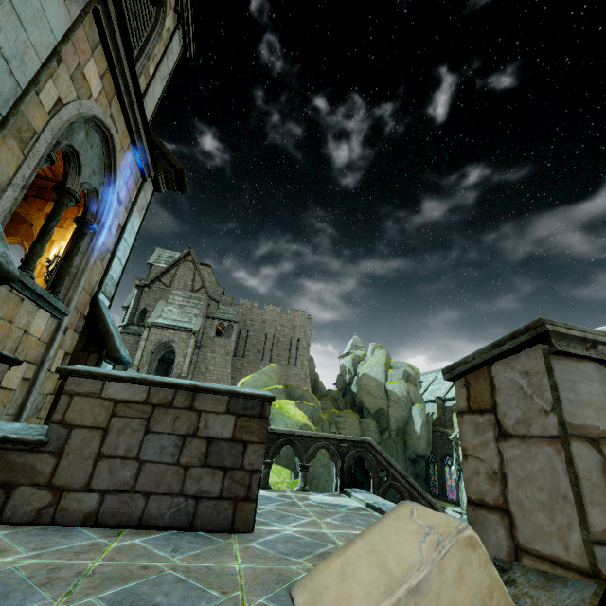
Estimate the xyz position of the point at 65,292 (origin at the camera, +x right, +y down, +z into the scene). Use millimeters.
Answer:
(-3969, -182, 5070)

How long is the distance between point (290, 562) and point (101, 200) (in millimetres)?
6396

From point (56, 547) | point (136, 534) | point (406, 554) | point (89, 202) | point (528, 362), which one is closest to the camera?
point (406, 554)

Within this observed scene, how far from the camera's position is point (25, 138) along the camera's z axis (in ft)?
11.6

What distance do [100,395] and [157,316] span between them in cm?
2892

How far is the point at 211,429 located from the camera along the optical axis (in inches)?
156

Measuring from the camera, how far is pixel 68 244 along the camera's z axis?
5398 mm

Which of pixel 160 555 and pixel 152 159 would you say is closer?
pixel 160 555

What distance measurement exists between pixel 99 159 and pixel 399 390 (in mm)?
37020

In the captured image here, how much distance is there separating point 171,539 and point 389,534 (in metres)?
3.05

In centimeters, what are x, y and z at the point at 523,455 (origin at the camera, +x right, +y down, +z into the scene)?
(95, 66, 131)

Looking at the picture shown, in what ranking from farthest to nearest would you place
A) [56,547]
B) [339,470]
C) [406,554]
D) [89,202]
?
[339,470], [89,202], [56,547], [406,554]

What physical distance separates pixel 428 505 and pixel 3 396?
28.3ft

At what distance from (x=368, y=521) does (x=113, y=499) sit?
3.73m

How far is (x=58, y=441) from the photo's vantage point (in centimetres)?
350

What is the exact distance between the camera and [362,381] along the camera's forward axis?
3997 cm

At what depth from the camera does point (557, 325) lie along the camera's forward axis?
4.32 ft

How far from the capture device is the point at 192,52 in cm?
1063

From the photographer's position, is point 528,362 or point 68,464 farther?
point 68,464

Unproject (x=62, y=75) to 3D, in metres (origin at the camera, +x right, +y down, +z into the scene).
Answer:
(-3.12, -2.95, 3.93)

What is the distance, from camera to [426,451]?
3338 centimetres

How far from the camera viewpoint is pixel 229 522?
3.64m

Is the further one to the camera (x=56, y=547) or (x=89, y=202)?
(x=89, y=202)
